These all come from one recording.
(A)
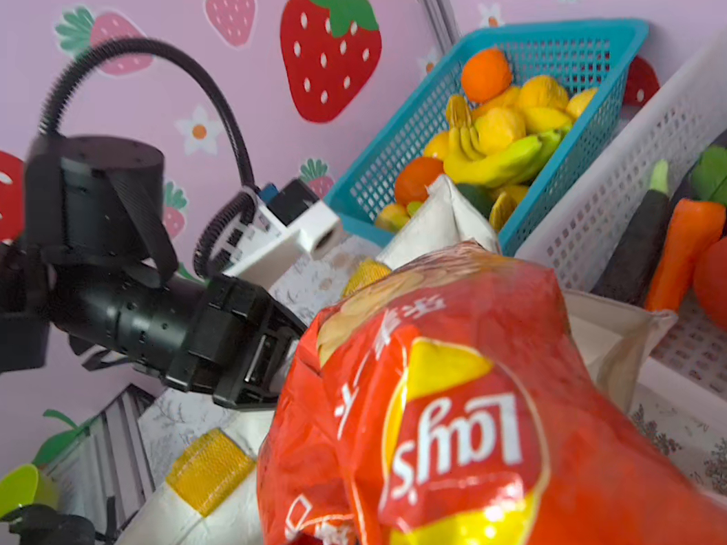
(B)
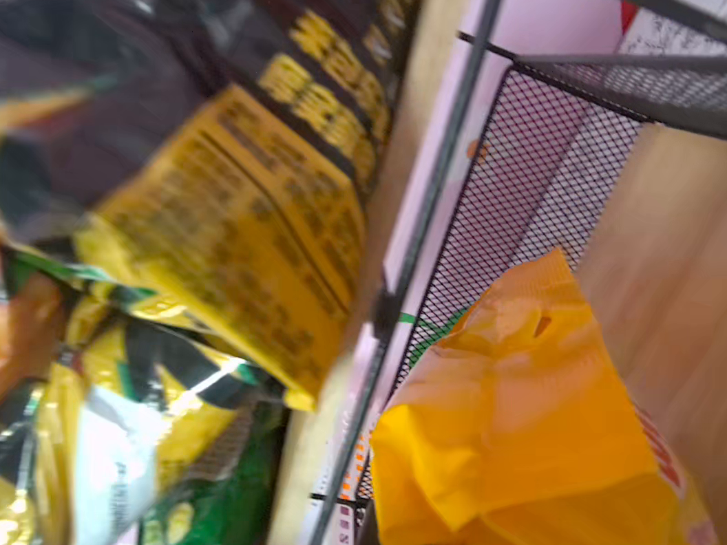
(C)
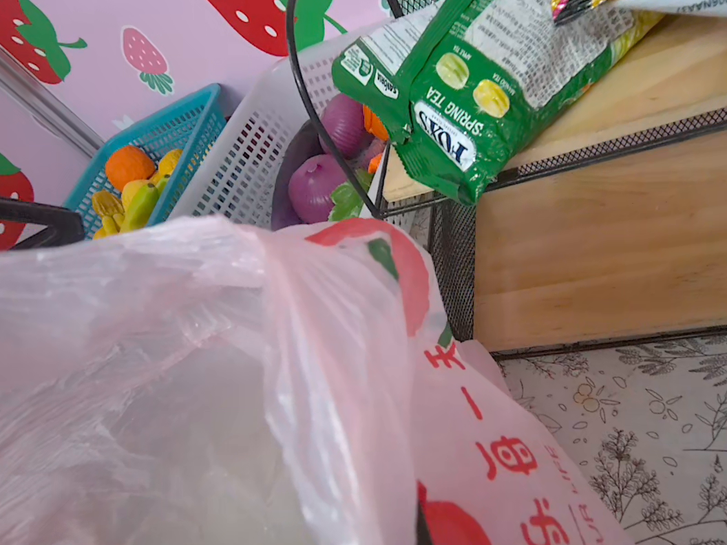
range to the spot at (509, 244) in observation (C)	15 in.
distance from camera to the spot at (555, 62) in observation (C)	7 in.
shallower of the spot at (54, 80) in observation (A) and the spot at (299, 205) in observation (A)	The spot at (299, 205) in observation (A).
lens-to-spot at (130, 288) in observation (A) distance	12 in.
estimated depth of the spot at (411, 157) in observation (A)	25 in.
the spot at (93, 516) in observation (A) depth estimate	24 in.
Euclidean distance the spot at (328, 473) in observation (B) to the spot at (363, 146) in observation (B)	3 in.
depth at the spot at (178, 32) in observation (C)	24 in.
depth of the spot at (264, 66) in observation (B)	3 in.
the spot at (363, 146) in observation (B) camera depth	3 in.
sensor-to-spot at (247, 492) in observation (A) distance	11 in.
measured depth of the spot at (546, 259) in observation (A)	15 in.
